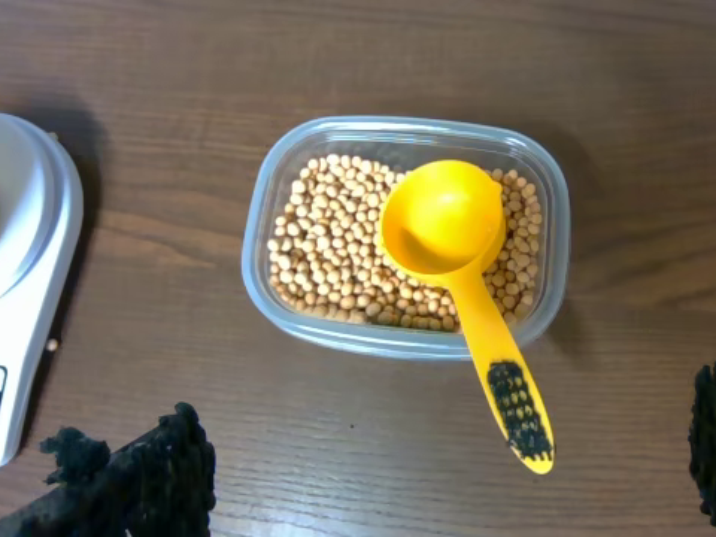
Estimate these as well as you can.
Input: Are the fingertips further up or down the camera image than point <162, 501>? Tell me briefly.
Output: In the camera image, the fingertips appear further up.
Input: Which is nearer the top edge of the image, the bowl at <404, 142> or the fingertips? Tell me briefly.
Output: The bowl at <404, 142> is closer to the top edge than the fingertips.
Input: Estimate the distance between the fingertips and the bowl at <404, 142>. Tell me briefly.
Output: Straight-line range from the fingertips to the bowl: 19.3 centimetres.
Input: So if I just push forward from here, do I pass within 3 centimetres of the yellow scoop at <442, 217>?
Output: yes
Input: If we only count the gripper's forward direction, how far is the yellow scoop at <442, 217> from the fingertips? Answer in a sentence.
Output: Along the tool axis, the yellow scoop at <442, 217> sits beyond the tool tip by 18.0 centimetres.
